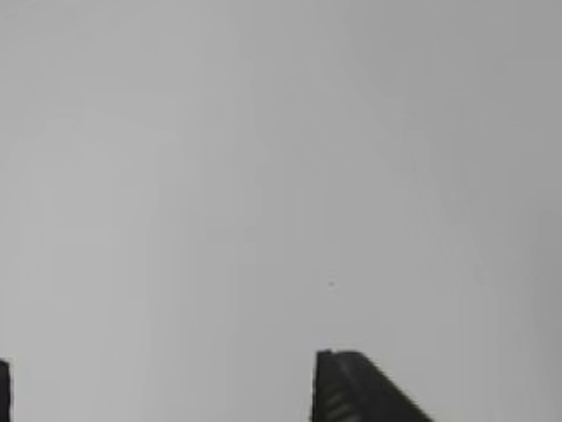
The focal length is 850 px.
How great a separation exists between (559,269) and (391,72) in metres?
0.152

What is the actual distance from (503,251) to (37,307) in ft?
0.767

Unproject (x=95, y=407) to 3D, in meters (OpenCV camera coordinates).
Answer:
(-0.081, 0.086, 0.365)

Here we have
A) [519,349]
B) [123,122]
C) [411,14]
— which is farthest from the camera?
[411,14]

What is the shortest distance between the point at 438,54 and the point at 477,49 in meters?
0.025

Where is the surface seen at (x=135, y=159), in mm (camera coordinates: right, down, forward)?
(-78, -28, 455)

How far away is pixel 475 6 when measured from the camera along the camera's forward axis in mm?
570

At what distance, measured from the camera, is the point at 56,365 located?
0.374 meters

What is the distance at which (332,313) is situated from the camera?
41.3cm

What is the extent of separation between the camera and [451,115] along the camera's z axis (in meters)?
0.506

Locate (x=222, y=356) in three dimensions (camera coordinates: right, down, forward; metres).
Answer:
(-0.027, 0.067, 0.390)

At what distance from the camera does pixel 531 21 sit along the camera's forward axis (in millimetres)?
567

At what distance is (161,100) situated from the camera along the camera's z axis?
1.591 ft

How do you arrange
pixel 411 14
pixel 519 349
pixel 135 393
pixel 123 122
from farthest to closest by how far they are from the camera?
pixel 411 14 > pixel 123 122 > pixel 519 349 > pixel 135 393

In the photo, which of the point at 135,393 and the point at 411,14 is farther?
the point at 411,14

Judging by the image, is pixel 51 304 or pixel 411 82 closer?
pixel 51 304

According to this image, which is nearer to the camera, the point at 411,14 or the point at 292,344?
the point at 292,344

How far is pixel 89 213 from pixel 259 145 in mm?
103

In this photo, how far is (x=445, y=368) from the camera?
403 mm

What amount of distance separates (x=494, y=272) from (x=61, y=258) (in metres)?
0.214

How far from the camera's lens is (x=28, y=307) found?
0.390 meters

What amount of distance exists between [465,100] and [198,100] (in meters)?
0.155

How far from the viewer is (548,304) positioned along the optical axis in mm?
433
